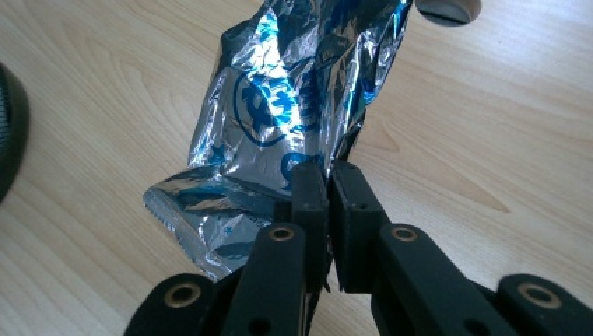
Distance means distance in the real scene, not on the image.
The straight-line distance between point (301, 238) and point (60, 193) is 19.7 cm.
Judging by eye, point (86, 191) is 19.5 cm from the camera.
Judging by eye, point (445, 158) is 19.0 cm from the camera.
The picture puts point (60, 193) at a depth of 19.5 cm.
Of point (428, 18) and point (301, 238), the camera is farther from point (428, 18).
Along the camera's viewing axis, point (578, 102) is 19.9 cm out.
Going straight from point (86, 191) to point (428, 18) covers 27.2 cm.
